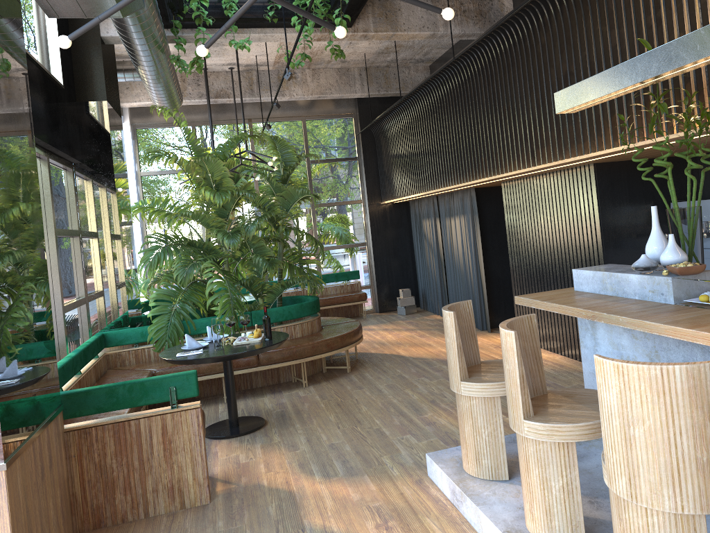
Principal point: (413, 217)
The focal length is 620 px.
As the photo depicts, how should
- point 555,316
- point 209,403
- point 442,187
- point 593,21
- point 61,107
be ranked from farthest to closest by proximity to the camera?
point 442,187 > point 555,316 > point 209,403 > point 61,107 > point 593,21

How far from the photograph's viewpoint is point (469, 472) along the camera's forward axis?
360cm

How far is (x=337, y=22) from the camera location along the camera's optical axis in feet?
19.4

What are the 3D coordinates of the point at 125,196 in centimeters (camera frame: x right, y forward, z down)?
(-338, 723, -24)

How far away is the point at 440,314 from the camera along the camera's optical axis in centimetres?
1036

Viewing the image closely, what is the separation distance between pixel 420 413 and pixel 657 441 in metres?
3.53

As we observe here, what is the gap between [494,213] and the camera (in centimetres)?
889

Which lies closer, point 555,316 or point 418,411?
point 418,411

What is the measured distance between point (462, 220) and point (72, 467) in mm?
6182

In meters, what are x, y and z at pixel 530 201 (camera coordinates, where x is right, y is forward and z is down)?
(1.36, 7.17, -0.18)

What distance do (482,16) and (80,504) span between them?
22.0 feet

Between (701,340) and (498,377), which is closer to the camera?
(701,340)

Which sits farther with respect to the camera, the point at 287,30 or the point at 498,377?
the point at 287,30

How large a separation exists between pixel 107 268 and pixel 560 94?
16.4ft

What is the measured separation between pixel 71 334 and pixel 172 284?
3.77ft

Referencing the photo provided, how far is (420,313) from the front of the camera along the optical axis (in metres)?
11.0

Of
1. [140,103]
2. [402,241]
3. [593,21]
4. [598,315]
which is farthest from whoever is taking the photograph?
[402,241]

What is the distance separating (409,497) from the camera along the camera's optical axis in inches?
146

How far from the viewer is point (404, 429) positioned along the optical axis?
4937mm

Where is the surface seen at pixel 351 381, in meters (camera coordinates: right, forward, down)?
(-0.67, 6.67, 1.78)

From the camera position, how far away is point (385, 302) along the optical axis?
11.5 meters

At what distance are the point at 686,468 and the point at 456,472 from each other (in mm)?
1936

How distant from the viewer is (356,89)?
1085cm
